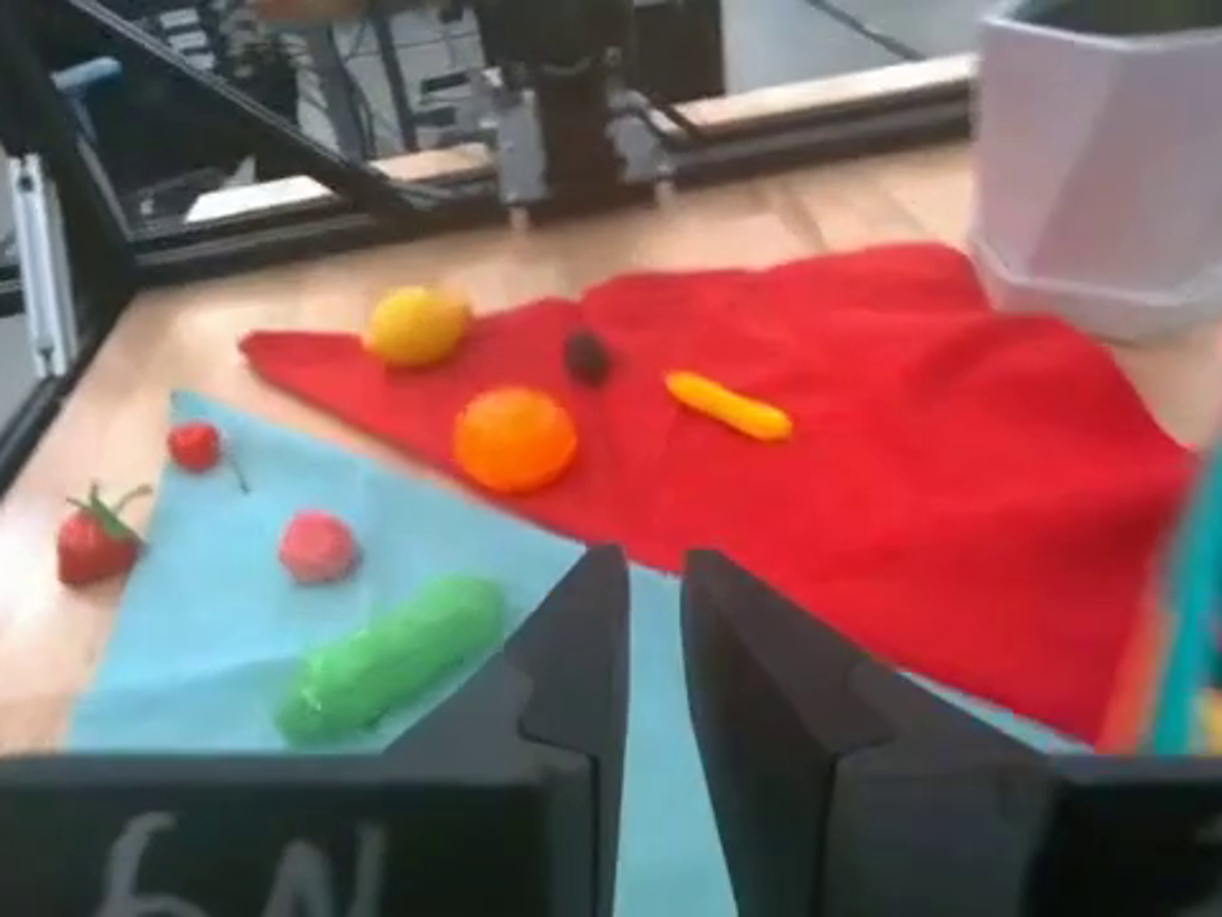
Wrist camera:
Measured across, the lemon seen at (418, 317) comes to 5.5 cm.
